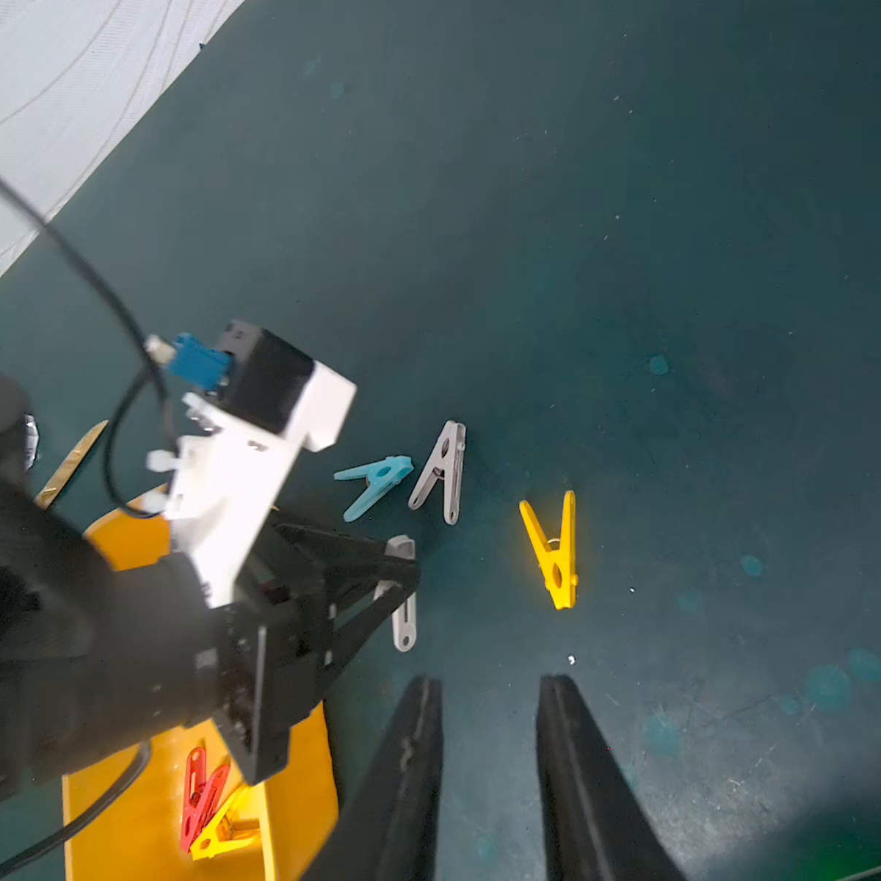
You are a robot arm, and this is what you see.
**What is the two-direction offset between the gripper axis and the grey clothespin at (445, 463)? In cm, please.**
1.8cm left, 6.1cm down.

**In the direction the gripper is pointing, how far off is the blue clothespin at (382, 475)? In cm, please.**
21.4cm.

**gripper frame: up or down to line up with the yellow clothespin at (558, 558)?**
Down.

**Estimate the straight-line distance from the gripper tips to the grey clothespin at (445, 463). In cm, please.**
21.1cm.

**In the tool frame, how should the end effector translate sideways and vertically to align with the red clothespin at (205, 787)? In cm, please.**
18.1cm left, 25.9cm down.

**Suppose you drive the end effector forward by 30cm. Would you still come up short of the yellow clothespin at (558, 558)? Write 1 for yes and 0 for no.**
0

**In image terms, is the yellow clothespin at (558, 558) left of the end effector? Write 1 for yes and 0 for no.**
0

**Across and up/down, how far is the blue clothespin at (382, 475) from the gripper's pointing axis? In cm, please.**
6.0cm left, 7.7cm down.

